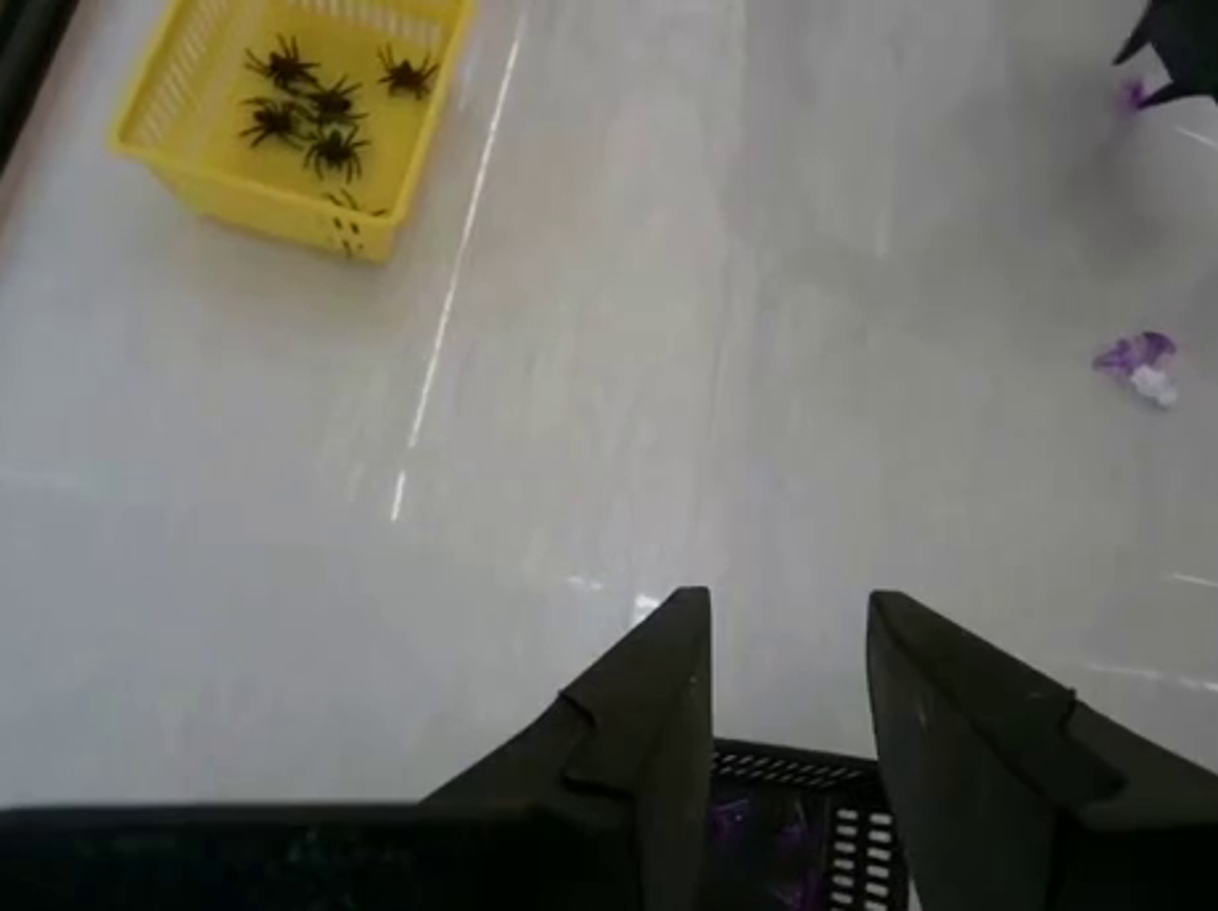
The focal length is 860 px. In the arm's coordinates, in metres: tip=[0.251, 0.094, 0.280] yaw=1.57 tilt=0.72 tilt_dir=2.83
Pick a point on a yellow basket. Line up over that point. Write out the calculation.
Yellow basket: at (223, 188)
Where the gripper would land: (571, 731)
Gap right in the picture ≈ -0.158 m
Gap up in the picture ≈ 0.208 m
Picture right, in the arm's axes = (cos(yaw), sin(yaw)) = (cos(1.57), sin(1.57)) = (0.001, 1.000)
Picture up, in the arm's axes = (-sin(yaw), cos(yaw)) = (-1.000, 0.001)
Move = gap right · picture right + gap up · picture up = -0.158 · (0.001, 1.000) + 0.208 · (-1.000, 0.001) = (-0.208, -0.158) m
Goal = tip + move = (0.251, 0.094) + (-0.208, -0.158) = (0.043, -0.064) m
Length of the move = √((-0.208)² + (-0.158)²) = 0.261 m
Already lined up (within 0.02 m)? 0.261 ≥ 0.02, so no
